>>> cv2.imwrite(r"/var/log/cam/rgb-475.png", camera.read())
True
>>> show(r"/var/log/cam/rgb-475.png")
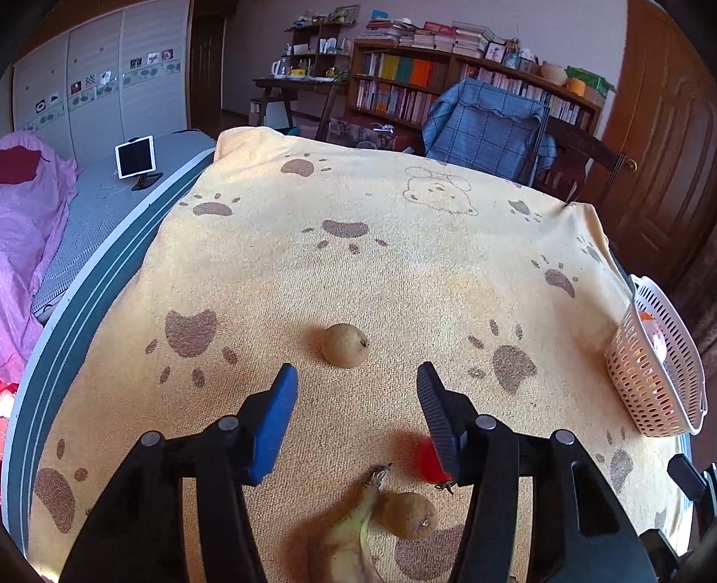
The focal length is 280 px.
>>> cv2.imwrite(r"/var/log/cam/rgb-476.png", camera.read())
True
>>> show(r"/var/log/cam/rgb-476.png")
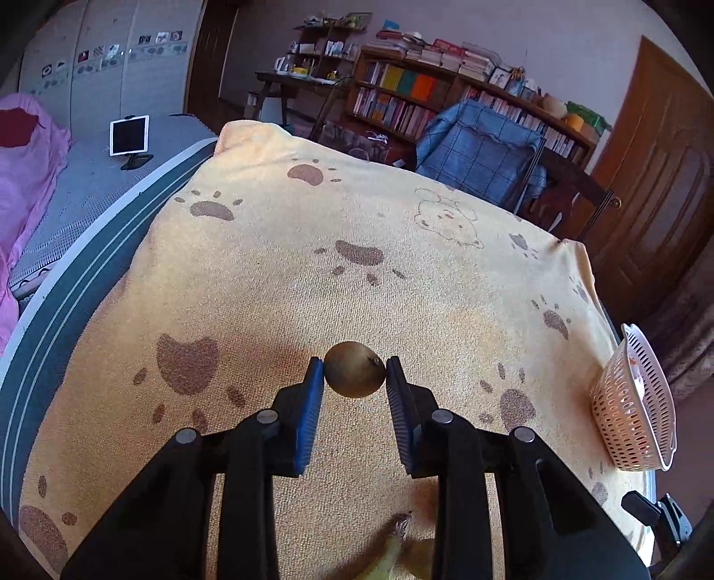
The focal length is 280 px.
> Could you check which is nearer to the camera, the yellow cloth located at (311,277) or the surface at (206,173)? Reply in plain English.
In the depth comparison of the yellow cloth located at (311,277) and the surface at (206,173), the closer one is the yellow cloth located at (311,277).
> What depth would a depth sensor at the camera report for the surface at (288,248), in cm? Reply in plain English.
The depth of the surface at (288,248) is 21.0 centimeters.
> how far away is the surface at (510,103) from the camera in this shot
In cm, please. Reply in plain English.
In camera coordinates, the surface at (510,103) has a depth of 99.5 centimeters.
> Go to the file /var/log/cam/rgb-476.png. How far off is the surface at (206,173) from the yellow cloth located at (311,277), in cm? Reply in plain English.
The vector from the yellow cloth located at (311,277) to the surface at (206,173) has a length of 19.2 centimeters.
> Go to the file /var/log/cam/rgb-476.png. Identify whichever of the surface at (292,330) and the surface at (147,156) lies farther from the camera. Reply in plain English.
Of the surface at (292,330) and the surface at (147,156), the one with the larger depth is the surface at (147,156).
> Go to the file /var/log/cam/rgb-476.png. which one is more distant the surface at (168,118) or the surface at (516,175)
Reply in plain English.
From the camera's viewpoint, the farther of the surface at (168,118) and the surface at (516,175) is the surface at (168,118).
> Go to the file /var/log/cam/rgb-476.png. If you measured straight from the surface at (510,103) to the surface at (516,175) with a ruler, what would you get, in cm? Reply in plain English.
The segment joining the surface at (510,103) and the surface at (516,175) has a length of 46.8 centimeters.
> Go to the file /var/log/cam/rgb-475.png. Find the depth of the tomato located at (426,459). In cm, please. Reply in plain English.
The camera sees the tomato located at (426,459) at a depth of 11.9 centimeters.
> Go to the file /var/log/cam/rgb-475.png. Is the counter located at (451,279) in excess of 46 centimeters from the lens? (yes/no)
No
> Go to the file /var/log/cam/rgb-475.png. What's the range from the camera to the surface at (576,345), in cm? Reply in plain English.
The surface at (576,345) is at a depth of 20.1 centimeters.
